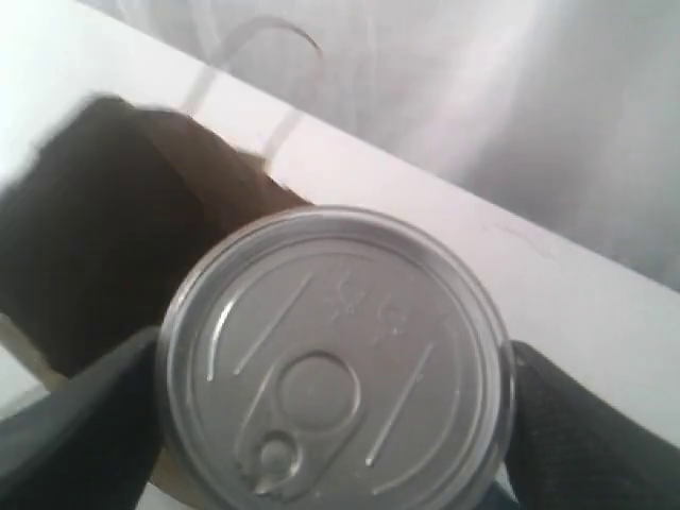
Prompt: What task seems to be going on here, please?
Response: A gripper seems to be holding a can near an open cardboard box, perhaps to put it in or take it out.

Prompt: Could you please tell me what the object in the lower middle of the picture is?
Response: A can with a pull tab

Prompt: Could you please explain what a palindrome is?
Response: A palindrome is a word or phrase that reads the same forwards and backwards, such as "level".

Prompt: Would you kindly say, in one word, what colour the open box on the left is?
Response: Brown

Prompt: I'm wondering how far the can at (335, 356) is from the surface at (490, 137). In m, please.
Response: Approximately 0.677 m

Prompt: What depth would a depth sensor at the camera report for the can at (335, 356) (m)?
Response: Approximately 0.095 m

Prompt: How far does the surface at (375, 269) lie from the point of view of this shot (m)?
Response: Approximately 0.102 m

